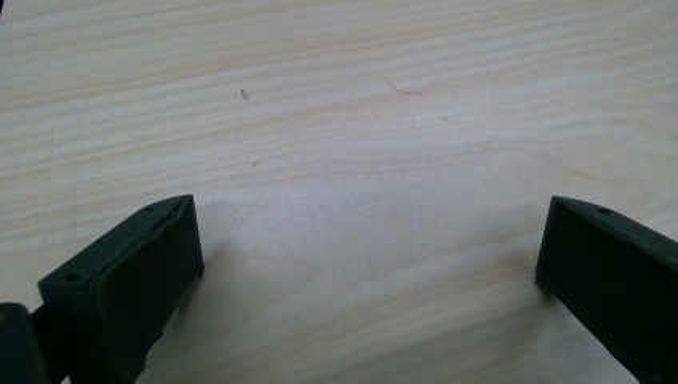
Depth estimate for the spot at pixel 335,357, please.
approximately 86 mm
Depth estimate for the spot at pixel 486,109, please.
approximately 121 mm
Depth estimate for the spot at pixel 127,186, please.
approximately 106 mm
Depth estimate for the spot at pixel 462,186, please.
approximately 108 mm
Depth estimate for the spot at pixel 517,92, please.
approximately 125 mm
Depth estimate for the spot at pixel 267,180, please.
approximately 108 mm
